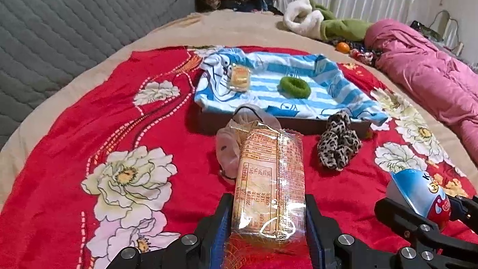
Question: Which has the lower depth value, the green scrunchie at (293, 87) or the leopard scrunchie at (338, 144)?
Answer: The leopard scrunchie.

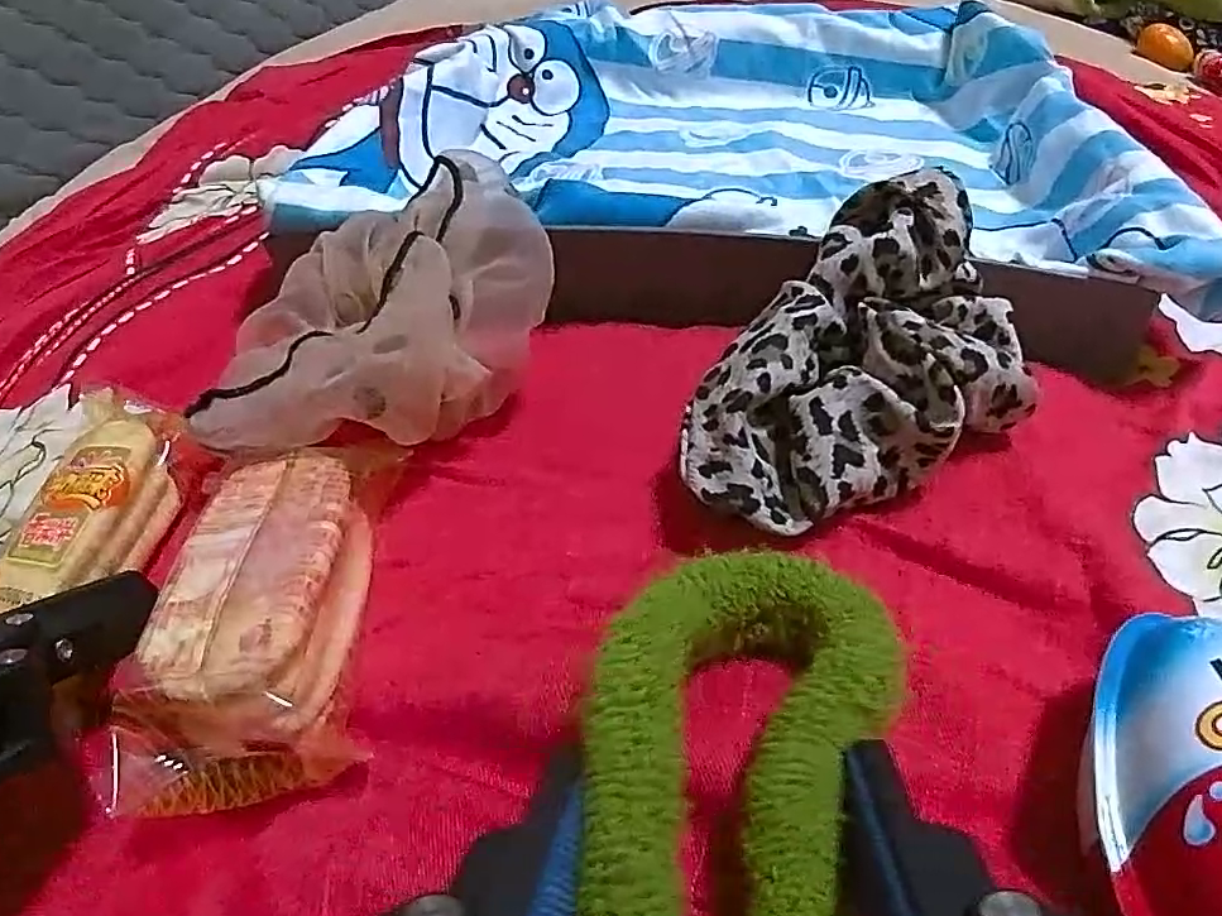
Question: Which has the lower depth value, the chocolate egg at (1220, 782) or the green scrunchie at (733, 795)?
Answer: The chocolate egg.

